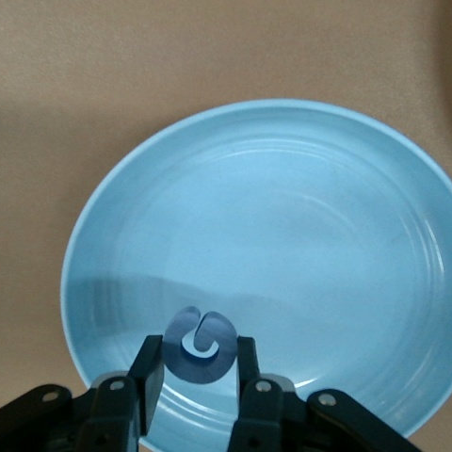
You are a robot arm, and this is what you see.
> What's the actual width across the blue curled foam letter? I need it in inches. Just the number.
1.2
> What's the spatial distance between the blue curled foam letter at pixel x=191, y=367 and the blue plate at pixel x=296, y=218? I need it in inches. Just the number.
3.3
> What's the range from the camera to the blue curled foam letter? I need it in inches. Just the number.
5.8
